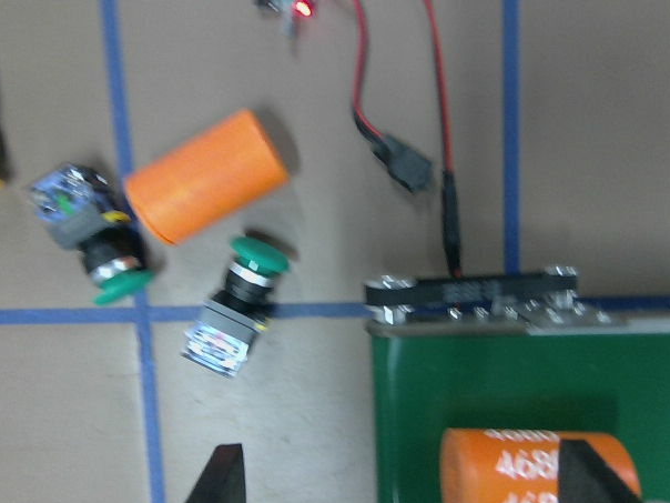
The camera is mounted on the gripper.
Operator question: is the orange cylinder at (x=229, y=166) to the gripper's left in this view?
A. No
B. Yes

B

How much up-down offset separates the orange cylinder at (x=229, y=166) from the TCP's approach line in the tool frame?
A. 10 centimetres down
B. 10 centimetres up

B

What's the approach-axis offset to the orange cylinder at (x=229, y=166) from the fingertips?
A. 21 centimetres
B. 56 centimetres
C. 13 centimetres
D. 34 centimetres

C

